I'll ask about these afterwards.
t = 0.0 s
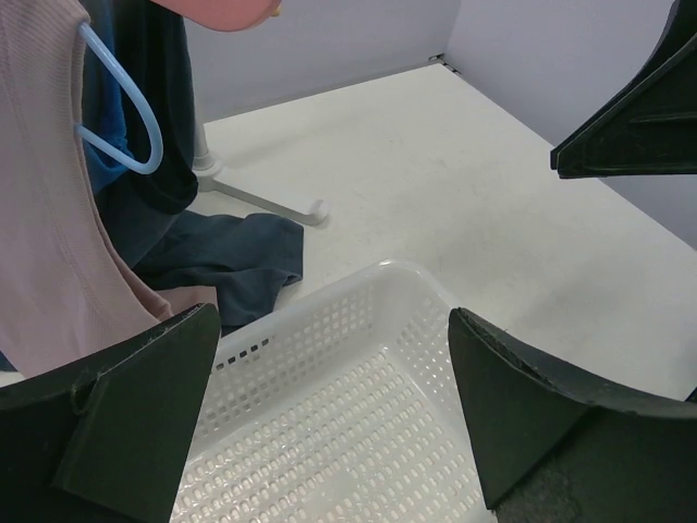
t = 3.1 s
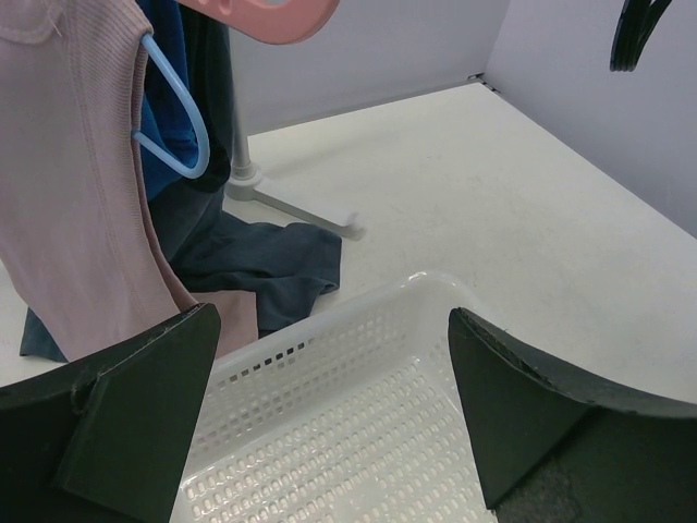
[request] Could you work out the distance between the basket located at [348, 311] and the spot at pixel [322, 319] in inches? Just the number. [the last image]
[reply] 1.0
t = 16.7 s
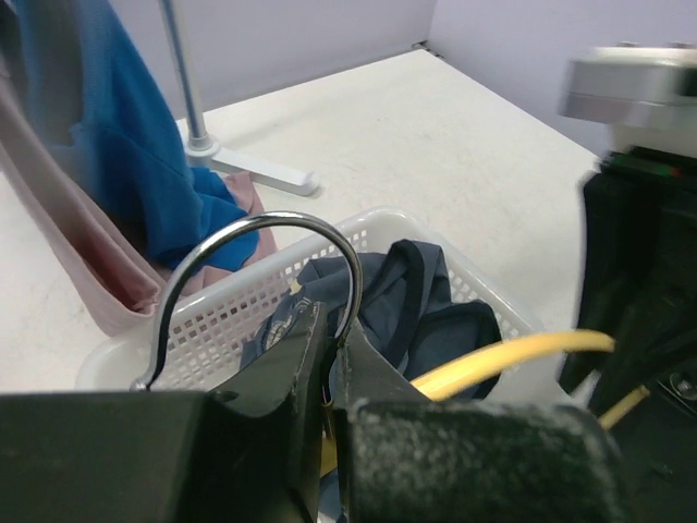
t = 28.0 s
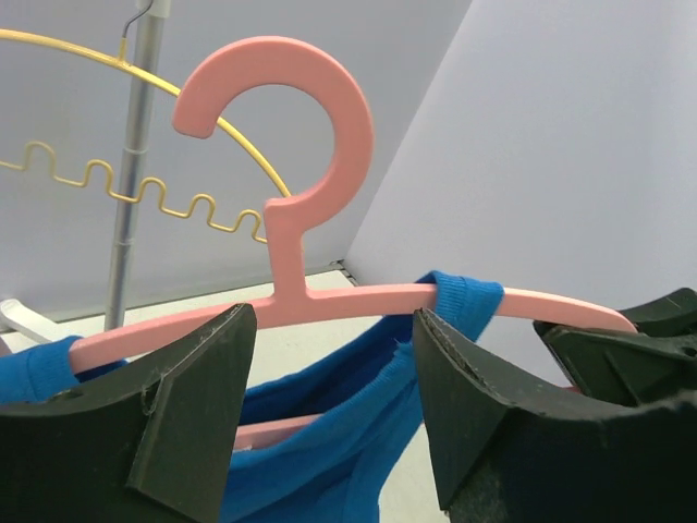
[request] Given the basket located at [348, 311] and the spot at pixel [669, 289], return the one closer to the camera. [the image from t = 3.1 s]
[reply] basket located at [348, 311]
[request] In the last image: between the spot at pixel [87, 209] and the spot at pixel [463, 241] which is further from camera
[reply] spot at pixel [463, 241]
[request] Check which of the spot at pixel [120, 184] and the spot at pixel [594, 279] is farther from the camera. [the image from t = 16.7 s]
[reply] spot at pixel [120, 184]
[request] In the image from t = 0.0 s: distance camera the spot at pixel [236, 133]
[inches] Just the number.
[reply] 26.4
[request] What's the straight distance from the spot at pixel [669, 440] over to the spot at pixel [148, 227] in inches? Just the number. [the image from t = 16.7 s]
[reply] 22.1
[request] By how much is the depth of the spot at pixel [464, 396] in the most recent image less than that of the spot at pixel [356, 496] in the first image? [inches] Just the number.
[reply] 11.7
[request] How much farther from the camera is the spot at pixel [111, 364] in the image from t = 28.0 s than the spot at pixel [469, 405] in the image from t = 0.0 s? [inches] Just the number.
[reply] 3.4
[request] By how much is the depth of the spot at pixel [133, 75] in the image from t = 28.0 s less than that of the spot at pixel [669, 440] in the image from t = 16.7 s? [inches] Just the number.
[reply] 2.3
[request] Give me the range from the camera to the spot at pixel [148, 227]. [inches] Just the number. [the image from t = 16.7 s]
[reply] 15.8
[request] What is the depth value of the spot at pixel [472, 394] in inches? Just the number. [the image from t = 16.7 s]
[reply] 16.0
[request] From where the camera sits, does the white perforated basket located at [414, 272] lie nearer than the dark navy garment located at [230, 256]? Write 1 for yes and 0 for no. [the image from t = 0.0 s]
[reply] 1
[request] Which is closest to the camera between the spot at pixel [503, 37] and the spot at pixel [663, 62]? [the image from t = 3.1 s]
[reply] spot at pixel [663, 62]
